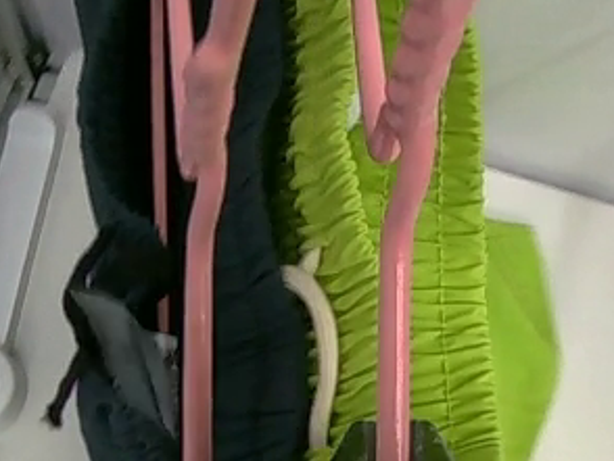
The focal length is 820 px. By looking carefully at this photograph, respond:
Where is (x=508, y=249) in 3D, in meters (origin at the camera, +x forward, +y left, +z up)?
(0.573, -0.145, -0.013)

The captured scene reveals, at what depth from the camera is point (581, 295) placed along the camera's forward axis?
0.572 metres

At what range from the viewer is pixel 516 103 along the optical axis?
537 millimetres

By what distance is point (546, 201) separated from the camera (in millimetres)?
599

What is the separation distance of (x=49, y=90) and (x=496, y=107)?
1.004 ft

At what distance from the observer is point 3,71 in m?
0.601

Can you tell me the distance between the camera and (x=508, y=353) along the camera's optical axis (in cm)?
54.1

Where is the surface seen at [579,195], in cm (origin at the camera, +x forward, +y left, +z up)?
(60.7, -20.8, 2.8)

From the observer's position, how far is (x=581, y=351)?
55.5 cm

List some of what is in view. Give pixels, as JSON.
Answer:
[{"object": "pink hanger", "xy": [429, 82]}]

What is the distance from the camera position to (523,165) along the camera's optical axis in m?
0.599

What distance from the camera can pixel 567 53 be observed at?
48.2 cm

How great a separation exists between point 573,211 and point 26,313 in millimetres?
387
